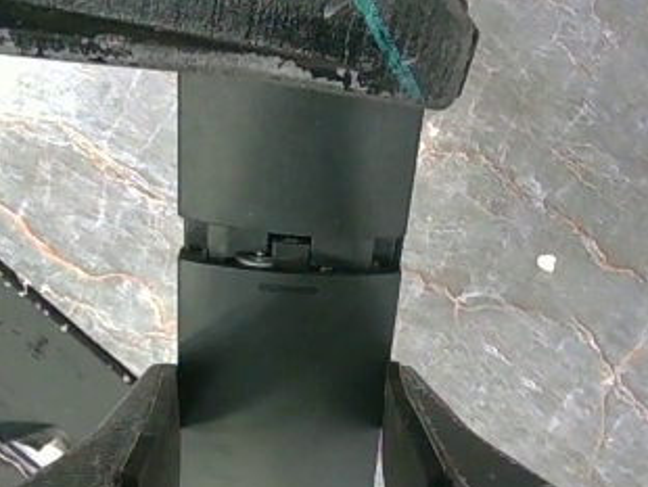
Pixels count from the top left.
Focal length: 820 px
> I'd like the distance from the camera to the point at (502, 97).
29.0 centimeters
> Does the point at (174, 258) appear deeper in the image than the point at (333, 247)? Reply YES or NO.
YES
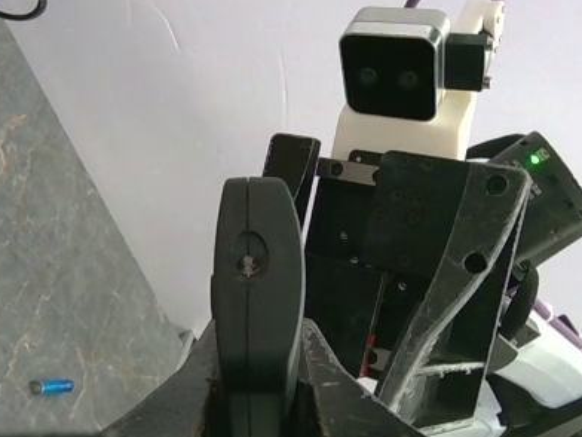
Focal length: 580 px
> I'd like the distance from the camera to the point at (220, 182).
75.9 centimeters
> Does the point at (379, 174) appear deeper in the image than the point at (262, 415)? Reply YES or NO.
YES
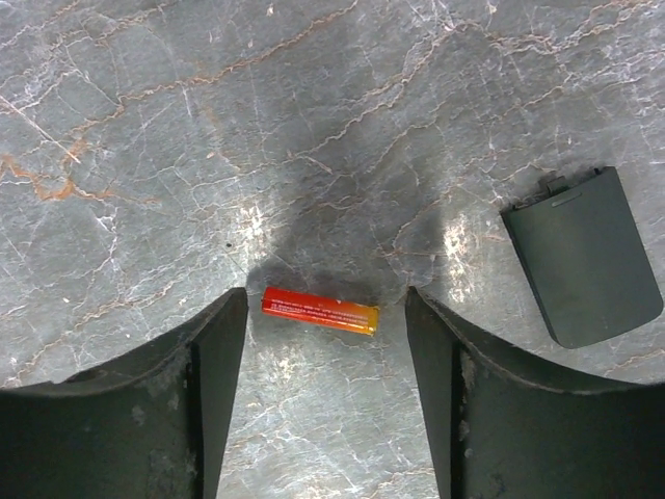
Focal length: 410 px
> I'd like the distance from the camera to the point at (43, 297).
16.6 centimeters
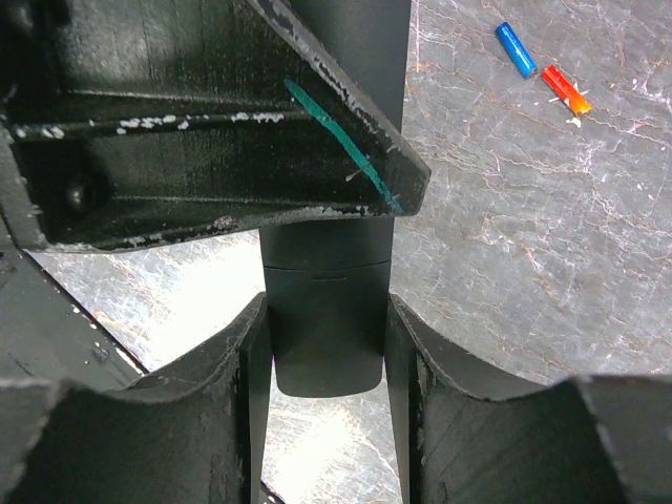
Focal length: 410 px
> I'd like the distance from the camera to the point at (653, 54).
29.8 centimeters
